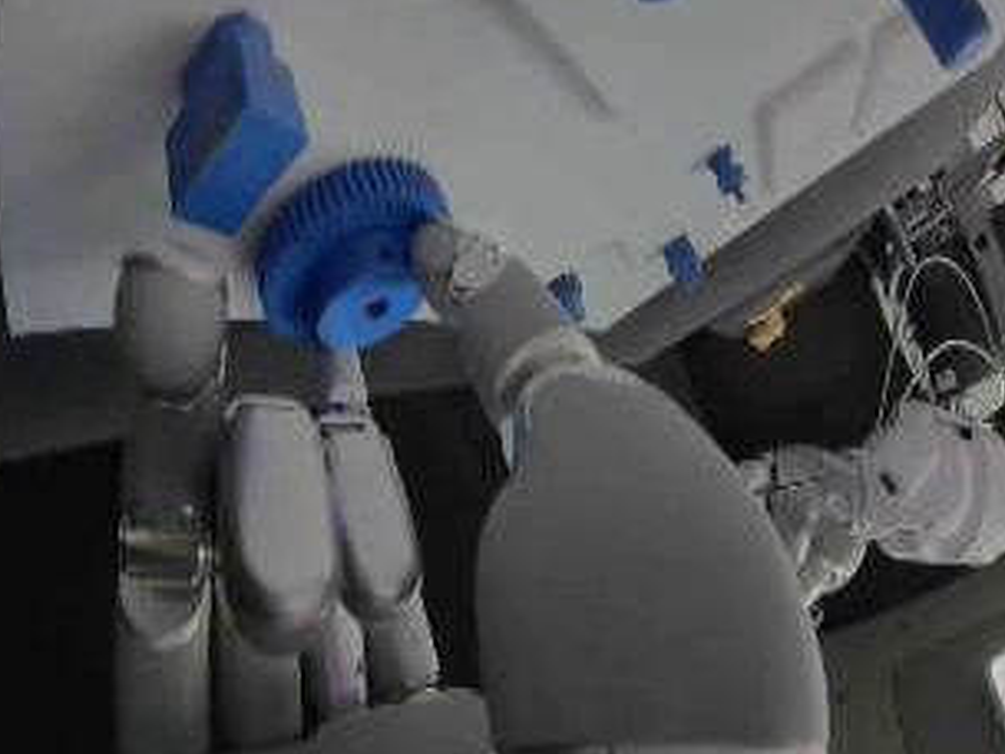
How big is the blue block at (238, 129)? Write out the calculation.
Physical span ≈ 3.1 cm
Edge pixels: (213, 233), (265, 25)
Span in the image = √((265 - 213)² + (233 - 25)²) = 214 px
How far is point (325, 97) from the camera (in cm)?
8.2
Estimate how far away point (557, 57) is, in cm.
9.2
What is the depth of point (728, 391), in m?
2.30
